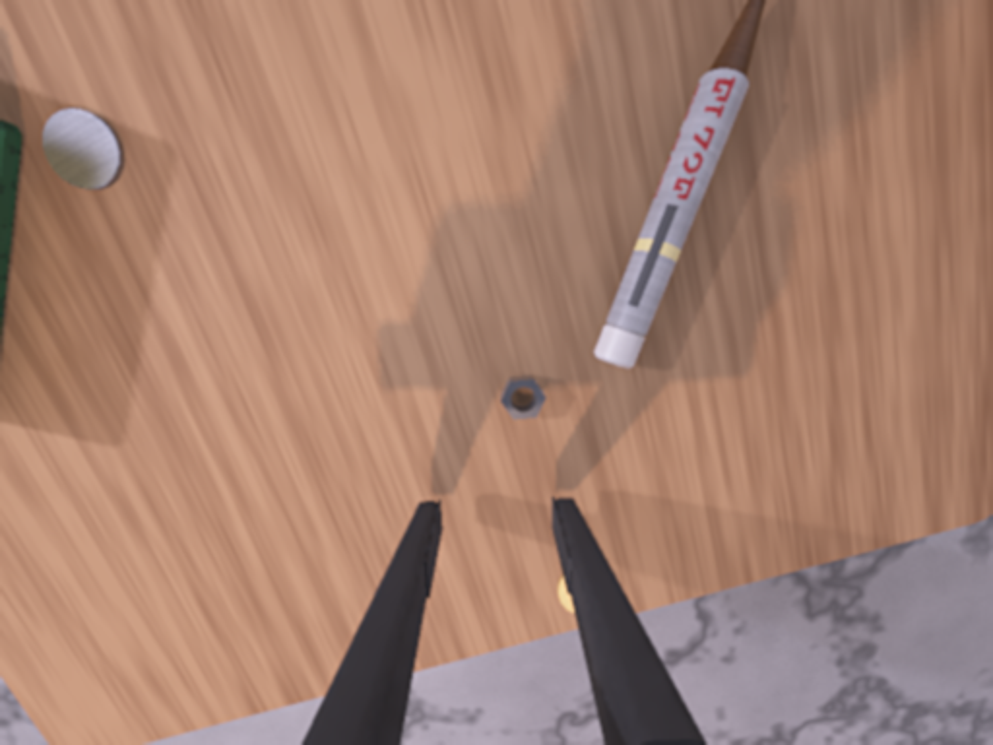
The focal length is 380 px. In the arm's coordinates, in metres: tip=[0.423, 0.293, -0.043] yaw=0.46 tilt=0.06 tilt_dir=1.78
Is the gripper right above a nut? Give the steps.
Nut: at (530, 406)
Spot straight below the gripper: (496, 495)
Offset right in the picture: about 0.012 m
Offset up in the picture: about 0.034 m
Picture right, in the arm's axes = (cos(yaw), sin(yaw)) = (cos(0.46), sin(0.46)) = (0.896, 0.444)
Picture up, in the arm's axes = (-sin(yaw), cos(yaw)) = (-0.444, 0.896)
Move = offset right * picture right + offset up * picture up = 0.012 * (0.896, 0.444) + 0.034 * (-0.444, 0.896) = (-0.004, 0.036) m
Goal = tip + move = (0.423, 0.293) + (-0.004, 0.036) = (0.419, 0.329) m
Distance to move = sqrt((-0.004)^2 + 0.036^2) = 0.036 m
Lined up (within 0.02 m)? 0.036 >= 0.02, so no
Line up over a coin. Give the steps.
Coin: at (84, 150)
Spot straight below the gripper: (496, 495)
Offset right in the picture: about -0.115 m
Offset up in the picture: about 0.114 m
Picture right, in the arm's axes = (cos(yaw), sin(yaw)) = (cos(0.46), sin(0.46)) = (0.896, 0.444)
Picture up, in the arm's axes = (-sin(yaw), cos(yaw)) = (-0.444, 0.896)
Move = offset right * picture right + offset up * picture up = -0.115 * (0.896, 0.444) + 0.114 * (-0.444, 0.896) = (-0.154, 0.051) m
Goal = tip + move = (0.423, 0.293) + (-0.154, 0.051) = (0.269, 0.344) m
Distance to move = sqrt((-0.154)^2 + 0.051^2) = 0.162 m
Lined up already (within 0.02 m)? 0.162 >= 0.02, so no
